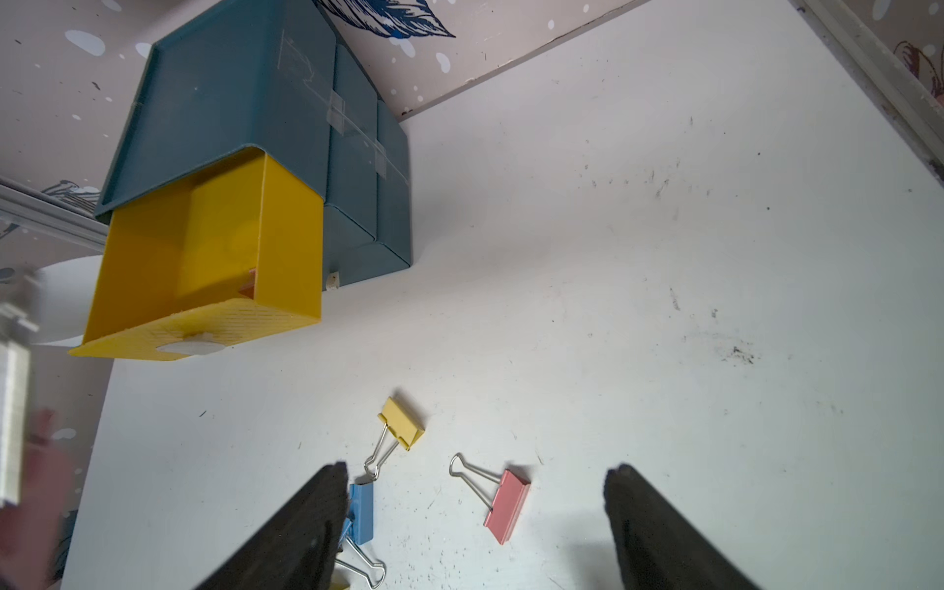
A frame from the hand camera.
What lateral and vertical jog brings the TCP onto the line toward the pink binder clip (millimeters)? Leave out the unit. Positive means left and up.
-28, -209

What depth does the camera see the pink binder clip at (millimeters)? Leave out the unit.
304

